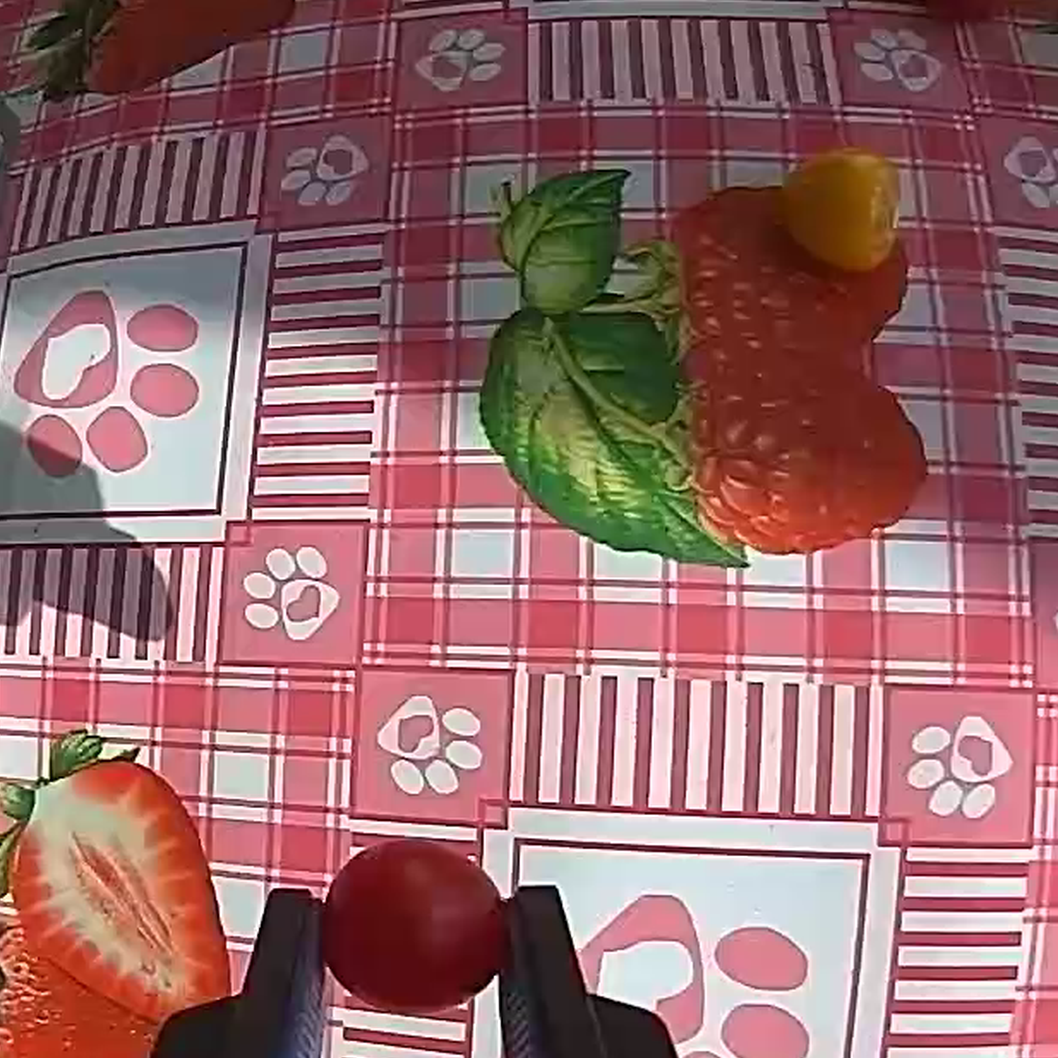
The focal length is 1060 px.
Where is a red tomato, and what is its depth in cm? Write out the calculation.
Position in the image: (417, 923)
Edges: (323, 925), (504, 925)
Size in the image = 504 - 323 = 181 px
True size ≈ 2.0 cm
Depth = focal length · true size / size in the image = 1060 · 2.0 / 181 = 11.7 cm
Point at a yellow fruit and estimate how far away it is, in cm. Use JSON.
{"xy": [846, 196], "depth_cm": 17.1}
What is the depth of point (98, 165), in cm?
23.3
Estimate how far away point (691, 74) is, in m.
0.20
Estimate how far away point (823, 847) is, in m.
0.18
